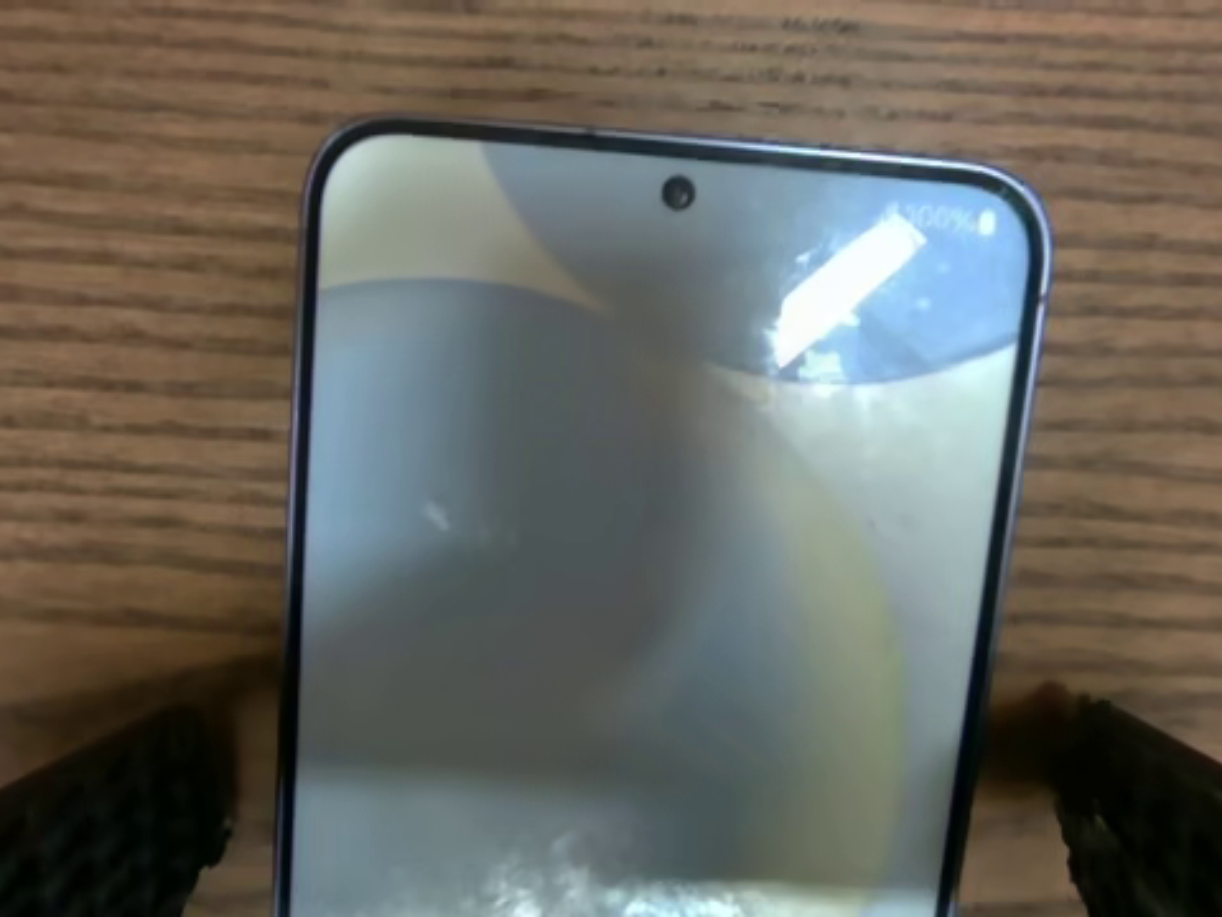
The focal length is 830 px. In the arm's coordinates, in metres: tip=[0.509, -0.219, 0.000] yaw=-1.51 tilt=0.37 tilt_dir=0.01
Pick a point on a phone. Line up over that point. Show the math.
Phone: pixel (670, 352)
Where the gripper would land: (610, 752)
Gap right in the image: about 0.006 m
Gap up in the image: about 0.045 m
Image right, in the arm's axes = (cos(yaw), sin(yaw)) = (cos(-1.51), sin(-1.51)) = (0.061, -0.998)
Image up, in the arm's axes = (-sin(yaw), cos(yaw)) = (0.998, 0.061)
Move = gap right * image right + gap up * image up = 0.006 * (0.061, -0.998) + 0.045 * (0.998, 0.061) = (0.045, -0.003) m
New position = tip + move = (0.509, -0.219) + (0.045, -0.003) = (0.554, -0.222) m
Length of the move = sqrt(0.045^2 + (-0.003)^2) = 0.045 m
Lined up before the move (within 0.02 m)? 0.045 >= 0.02, so no
